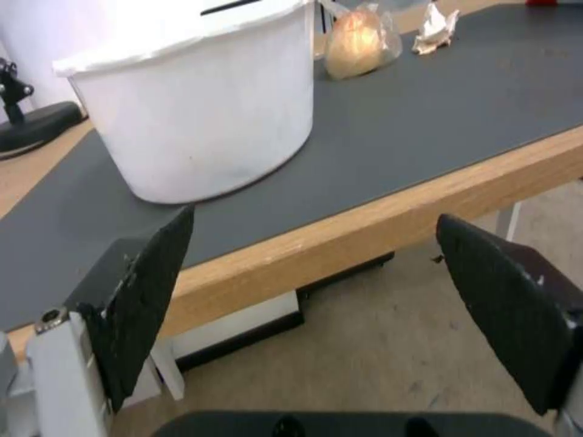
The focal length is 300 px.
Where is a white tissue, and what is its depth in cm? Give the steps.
Position in the image: (436, 32)
Endpoints: (421, 26), (451, 36)
Size in the image = √((451 − 421)² + (36 − 26)²) = 32 px
Actual size ≈ 4.7 cm
Depth = focal length × actual size ÷ size in the image = 300 × 4.7 ÷ 32 = 44.1 cm
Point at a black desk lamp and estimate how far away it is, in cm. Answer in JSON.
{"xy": [25, 132], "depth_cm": 49.9}
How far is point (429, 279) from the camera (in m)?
1.14
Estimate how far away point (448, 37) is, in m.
0.42
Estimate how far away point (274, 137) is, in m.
0.23
